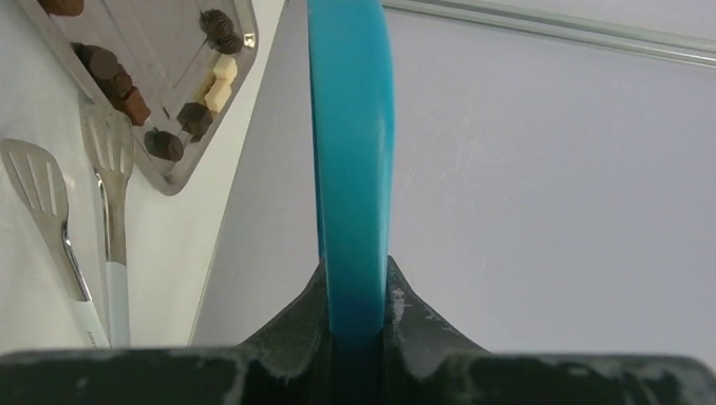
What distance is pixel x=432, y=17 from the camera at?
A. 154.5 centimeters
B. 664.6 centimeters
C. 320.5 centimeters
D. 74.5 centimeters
D
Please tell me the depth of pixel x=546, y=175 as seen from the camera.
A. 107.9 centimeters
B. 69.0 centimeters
B
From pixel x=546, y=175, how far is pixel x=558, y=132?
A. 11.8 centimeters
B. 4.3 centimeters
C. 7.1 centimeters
C
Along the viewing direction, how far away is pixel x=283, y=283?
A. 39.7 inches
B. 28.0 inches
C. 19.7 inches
B
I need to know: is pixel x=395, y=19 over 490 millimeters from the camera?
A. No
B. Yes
B
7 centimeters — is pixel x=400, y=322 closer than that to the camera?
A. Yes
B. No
B
